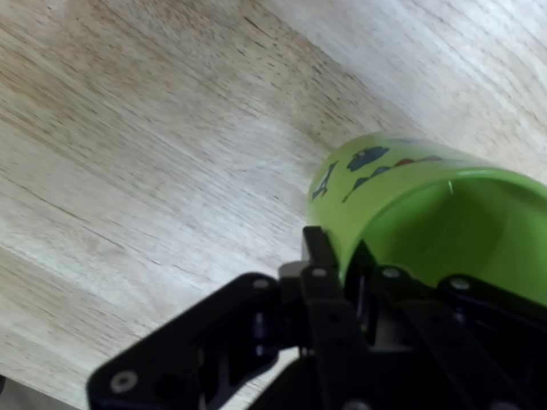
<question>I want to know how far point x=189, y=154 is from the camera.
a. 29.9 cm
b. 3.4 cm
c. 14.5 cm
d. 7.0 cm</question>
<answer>a</answer>
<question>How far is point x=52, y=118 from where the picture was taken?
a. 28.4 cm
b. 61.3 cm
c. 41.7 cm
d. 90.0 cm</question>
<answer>a</answer>
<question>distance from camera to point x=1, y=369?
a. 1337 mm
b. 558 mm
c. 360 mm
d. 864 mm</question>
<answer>c</answer>
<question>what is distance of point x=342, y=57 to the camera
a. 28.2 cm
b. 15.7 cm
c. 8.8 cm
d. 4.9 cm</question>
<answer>a</answer>
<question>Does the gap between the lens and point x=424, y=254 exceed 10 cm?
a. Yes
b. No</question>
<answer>a</answer>
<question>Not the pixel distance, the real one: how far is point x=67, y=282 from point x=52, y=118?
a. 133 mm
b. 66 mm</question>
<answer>a</answer>
